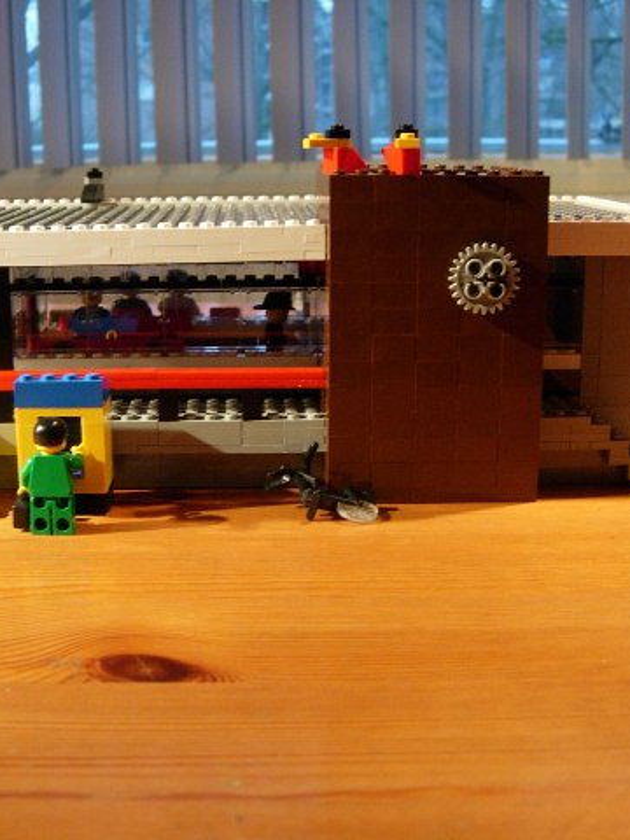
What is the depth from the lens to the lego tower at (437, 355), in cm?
49.1
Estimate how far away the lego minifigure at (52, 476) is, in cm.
43.5
